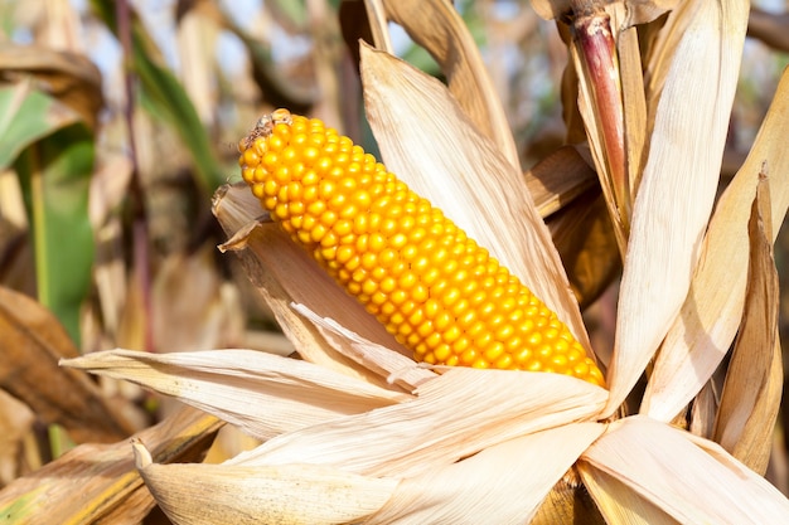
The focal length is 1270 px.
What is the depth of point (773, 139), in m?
0.494
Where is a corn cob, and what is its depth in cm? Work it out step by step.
Location: (402, 253)
Opposite edges: (248, 135), (601, 384)
Span in pixels = sqrt((601 - 248)^2 + (384 - 135)^2) = 432 px
Actual span ≈ 17.0 cm
Distance from the camera = focal length * actual span / span in pixels = 1270 * 17.0 / 432 = 50.0 cm
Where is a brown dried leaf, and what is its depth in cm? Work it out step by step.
Location: (463, 175)
Opposite edges: (362, 47), (586, 346)
Span in pixels = sqrt((586 - 362)^2 + (346 - 47)^2) = 374 px
Actual span ≈ 16.0 cm
Distance from the camera = focal length * actual span / span in pixels = 1270 * 16.0 / 374 = 54.3 cm
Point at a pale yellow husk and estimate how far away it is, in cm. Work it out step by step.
Location: (243, 385)
Opposite edges: (64, 360), (407, 398)
Span in pixels = sqrt((407 - 64)^2 + (398 - 360)^2) = 345 px
Actual span ≈ 13.7 cm
Distance from the camera = focal length * actual span / span in pixels = 1270 * 13.7 / 345 = 50.4 cm
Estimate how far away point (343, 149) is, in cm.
50.4
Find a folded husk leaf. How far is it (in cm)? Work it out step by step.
Location: (436, 424)
Opposite edges: (228, 462), (603, 390)
Span in pixels = sqrt((603 - 228)^2 + (462 - 390)^2) = 382 px
Actual span ≈ 14.4 cm
Distance from the camera = focal length * actual span / span in pixels = 1270 * 14.4 / 382 = 47.9 cm
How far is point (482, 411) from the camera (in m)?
0.473
